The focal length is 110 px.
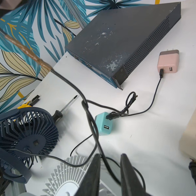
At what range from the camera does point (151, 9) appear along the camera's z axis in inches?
13.40

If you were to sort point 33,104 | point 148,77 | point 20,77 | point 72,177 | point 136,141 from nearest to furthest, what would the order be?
point 72,177 < point 136,141 < point 148,77 < point 33,104 < point 20,77

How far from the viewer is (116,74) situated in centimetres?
28.5

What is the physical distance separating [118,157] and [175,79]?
198 millimetres

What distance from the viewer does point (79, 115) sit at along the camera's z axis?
340mm

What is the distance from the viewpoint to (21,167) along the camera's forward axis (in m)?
0.23

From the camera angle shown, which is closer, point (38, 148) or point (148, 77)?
point (148, 77)

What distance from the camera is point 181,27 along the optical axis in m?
0.29

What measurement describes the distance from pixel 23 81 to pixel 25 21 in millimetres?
293

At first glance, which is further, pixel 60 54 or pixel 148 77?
pixel 60 54

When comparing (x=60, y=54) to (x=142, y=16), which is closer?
(x=142, y=16)

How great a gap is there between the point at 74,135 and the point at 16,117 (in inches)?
5.38

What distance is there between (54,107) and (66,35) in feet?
1.73

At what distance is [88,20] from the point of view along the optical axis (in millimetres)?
739

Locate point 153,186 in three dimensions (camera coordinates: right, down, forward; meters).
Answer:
(0.087, 0.128, 0.163)

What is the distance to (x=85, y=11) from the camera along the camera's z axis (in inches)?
27.17

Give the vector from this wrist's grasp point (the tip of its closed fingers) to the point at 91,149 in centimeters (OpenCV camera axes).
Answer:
(-2.5, 6.1, 16.3)

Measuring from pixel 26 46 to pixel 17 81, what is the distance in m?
0.19

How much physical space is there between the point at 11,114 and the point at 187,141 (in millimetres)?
341

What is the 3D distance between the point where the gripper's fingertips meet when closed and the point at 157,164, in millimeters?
129

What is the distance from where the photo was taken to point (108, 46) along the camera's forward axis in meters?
0.37

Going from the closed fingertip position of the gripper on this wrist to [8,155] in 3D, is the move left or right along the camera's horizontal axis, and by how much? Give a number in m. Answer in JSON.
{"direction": "left", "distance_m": 0.169}

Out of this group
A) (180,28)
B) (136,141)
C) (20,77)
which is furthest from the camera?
(20,77)

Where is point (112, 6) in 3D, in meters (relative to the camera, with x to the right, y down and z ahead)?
(0.078, -0.439, 0.556)

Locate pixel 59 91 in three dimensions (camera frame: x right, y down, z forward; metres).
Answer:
(-0.157, -0.028, 0.483)

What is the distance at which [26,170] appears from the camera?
0.783 ft

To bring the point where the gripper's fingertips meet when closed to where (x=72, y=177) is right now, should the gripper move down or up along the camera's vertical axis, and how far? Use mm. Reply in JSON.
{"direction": "down", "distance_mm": 72}
